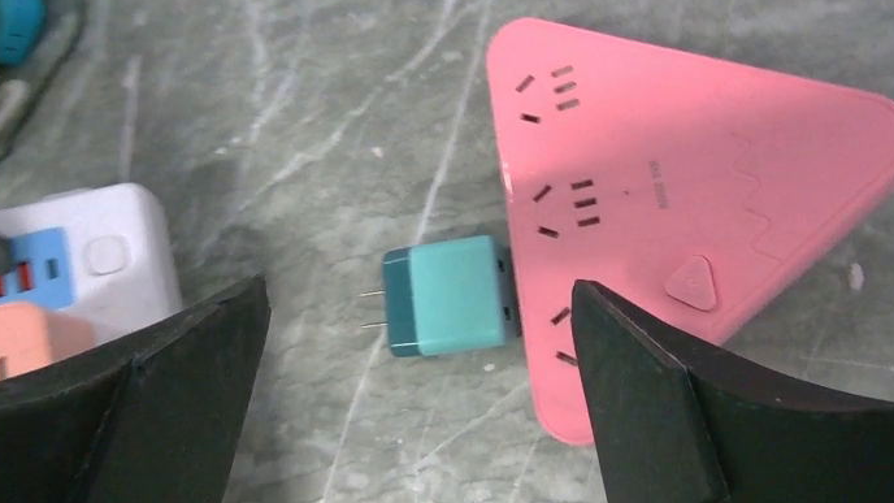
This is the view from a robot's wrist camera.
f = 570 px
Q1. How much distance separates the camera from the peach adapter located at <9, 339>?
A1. 179 mm.

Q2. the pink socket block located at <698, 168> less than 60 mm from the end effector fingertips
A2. No.

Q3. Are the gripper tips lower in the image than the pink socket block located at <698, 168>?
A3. Yes.

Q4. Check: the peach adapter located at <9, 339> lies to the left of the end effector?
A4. Yes.

